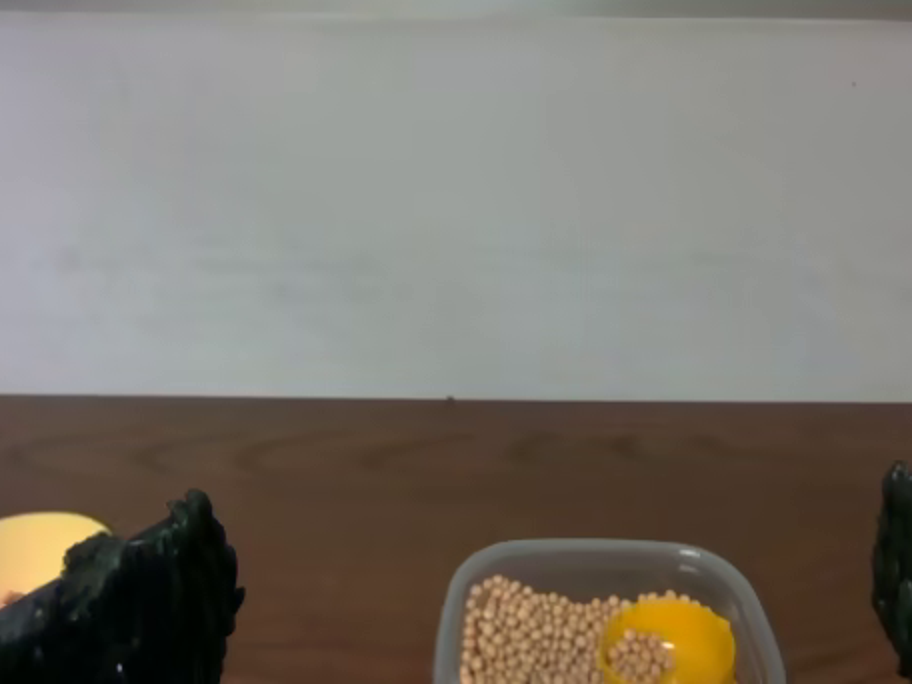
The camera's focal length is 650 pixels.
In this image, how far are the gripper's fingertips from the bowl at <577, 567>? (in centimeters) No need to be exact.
28 cm from the fingertips.
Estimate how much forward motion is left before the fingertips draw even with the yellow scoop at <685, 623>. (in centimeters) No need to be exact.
Estimated 16 cm.
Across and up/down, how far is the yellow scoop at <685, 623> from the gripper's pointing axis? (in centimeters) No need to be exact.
The gripper should go 8 cm to the right and 21 cm down.
